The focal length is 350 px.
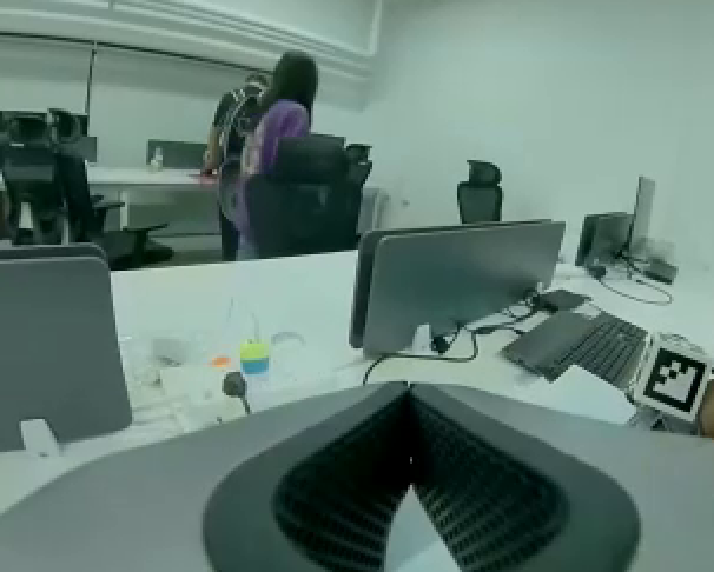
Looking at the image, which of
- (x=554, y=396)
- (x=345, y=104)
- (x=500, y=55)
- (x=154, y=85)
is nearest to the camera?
(x=554, y=396)

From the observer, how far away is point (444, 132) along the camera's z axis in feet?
10.007

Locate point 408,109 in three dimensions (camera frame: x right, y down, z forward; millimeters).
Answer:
(508, -1814, 3330)

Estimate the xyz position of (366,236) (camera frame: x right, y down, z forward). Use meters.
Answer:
(0.016, -0.086, 0.618)

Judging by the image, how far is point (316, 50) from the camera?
9.737ft

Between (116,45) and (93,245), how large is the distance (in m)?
3.454

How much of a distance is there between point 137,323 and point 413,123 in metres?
3.280

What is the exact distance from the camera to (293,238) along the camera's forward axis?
1404 mm

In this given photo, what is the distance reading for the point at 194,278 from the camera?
3.202 ft

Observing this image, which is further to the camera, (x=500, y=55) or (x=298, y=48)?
(x=298, y=48)

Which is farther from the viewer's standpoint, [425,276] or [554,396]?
[425,276]

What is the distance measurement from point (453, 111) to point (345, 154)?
2.039 meters

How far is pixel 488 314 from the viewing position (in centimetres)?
91.8

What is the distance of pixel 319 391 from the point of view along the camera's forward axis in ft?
1.928

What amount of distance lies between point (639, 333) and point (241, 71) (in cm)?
381.8

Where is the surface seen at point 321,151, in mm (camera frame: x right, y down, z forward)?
(-150, -528, 1350)

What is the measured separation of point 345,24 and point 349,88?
0.771m

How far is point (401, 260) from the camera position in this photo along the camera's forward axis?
63.1 cm

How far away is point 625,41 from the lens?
1.642m

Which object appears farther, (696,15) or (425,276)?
(696,15)

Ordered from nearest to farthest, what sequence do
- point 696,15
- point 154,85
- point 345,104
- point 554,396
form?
point 554,396 < point 696,15 < point 154,85 < point 345,104

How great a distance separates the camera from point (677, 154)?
5.267 feet

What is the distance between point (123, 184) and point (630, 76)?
365.6 centimetres
